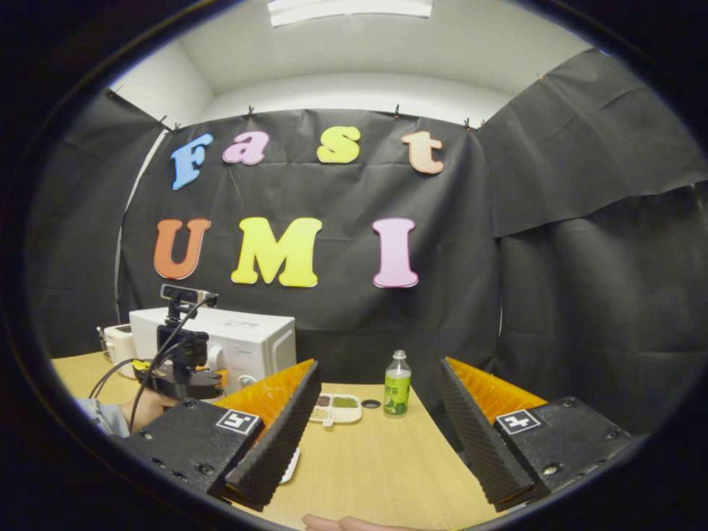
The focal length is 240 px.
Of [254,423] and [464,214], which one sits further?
[464,214]

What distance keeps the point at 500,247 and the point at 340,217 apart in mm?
652

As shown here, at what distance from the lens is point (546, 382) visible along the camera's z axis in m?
0.454

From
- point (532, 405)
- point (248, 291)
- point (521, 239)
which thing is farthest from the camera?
point (248, 291)

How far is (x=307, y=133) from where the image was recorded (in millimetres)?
939

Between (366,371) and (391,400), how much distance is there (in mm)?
305

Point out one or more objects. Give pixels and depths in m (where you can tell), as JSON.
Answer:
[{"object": "green bottle", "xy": [397, 387], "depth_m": 0.482}, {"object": "bench", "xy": [377, 464]}, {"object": "divided food dish", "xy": [337, 405], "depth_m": 0.534}]

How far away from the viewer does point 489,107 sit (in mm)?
1049

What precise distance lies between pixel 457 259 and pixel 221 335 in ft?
2.681

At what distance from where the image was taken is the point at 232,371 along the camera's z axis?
41.0 cm

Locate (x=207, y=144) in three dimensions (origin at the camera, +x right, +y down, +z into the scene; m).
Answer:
(-0.761, -0.693, 0.875)

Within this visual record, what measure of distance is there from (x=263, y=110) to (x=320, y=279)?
1.118m

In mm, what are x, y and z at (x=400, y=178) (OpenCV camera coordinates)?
(186, -409, 896)

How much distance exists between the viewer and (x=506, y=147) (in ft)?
2.395

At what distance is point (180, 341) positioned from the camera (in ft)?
0.835

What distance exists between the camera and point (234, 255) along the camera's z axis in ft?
2.781

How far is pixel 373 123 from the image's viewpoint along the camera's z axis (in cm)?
95.2

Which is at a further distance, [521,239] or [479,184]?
[479,184]
